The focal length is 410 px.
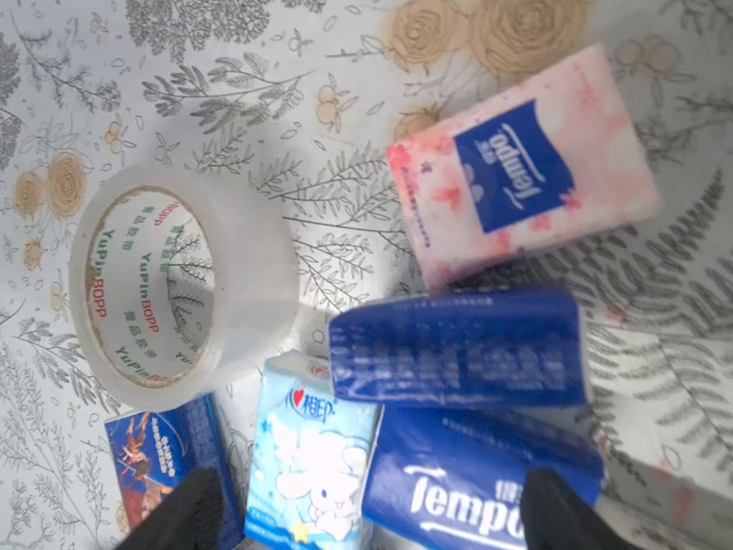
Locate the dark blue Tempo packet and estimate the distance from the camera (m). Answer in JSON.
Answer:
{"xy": [450, 502], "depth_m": 0.142}

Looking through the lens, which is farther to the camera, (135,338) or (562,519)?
(135,338)

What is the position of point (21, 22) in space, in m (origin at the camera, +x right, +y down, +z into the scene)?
(-0.235, -0.160, 0.275)

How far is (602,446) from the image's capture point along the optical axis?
14.9 cm

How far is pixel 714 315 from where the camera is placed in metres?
0.13

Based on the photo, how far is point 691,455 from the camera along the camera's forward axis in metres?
0.14

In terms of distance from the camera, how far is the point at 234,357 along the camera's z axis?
17.1 cm

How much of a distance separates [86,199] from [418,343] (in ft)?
0.79

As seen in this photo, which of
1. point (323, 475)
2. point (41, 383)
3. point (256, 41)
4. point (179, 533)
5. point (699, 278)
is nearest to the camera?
point (179, 533)

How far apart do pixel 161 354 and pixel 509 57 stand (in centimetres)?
20.1

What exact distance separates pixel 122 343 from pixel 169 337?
0.083 ft

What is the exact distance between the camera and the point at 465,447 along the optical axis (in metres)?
0.14

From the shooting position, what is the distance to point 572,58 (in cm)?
12.2

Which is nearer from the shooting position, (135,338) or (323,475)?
(323,475)

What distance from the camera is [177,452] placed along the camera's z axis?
0.20 metres

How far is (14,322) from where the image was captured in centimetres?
29.2

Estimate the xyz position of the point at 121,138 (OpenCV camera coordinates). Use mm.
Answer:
(-144, -75, 241)

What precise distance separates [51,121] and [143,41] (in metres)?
0.09
